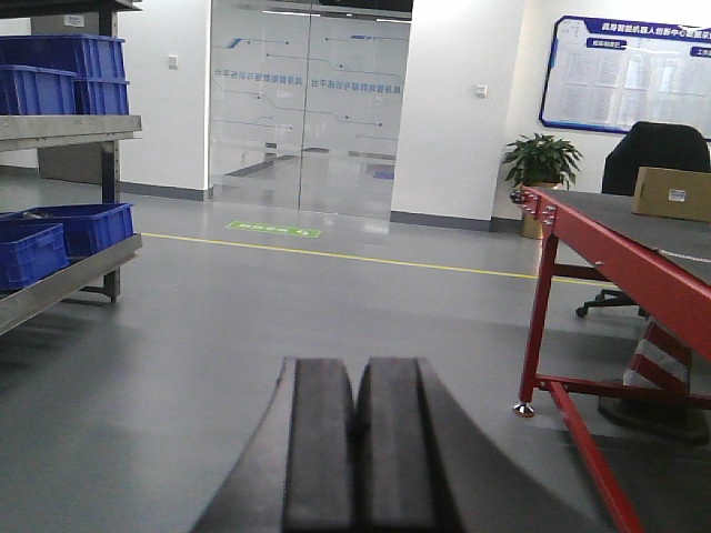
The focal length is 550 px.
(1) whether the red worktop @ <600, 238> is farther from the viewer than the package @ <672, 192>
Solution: no
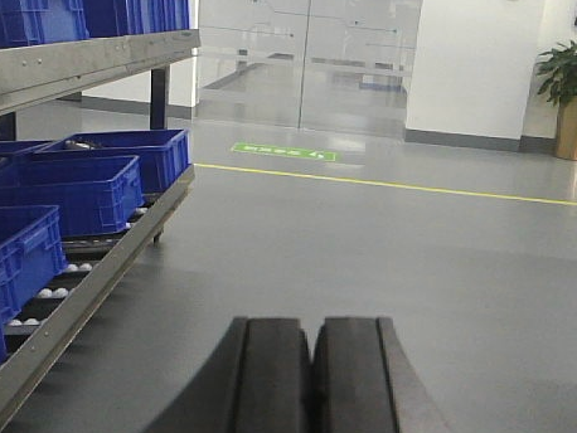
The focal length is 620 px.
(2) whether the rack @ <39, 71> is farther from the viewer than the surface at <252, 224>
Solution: no
